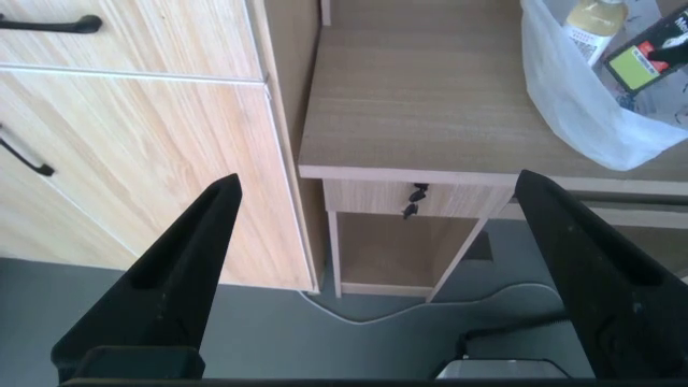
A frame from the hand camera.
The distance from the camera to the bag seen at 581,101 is forty-three centimetres.
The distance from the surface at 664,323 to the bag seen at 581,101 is forty-five centimetres.
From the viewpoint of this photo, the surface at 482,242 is one hundred nineteen centimetres away.
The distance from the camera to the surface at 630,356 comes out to eight centimetres.
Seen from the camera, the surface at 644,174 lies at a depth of forty-six centimetres.
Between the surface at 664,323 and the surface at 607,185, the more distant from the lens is the surface at 607,185.
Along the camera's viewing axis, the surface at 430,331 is one hundred four centimetres out.
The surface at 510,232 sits one hundred twenty-one centimetres from the camera.
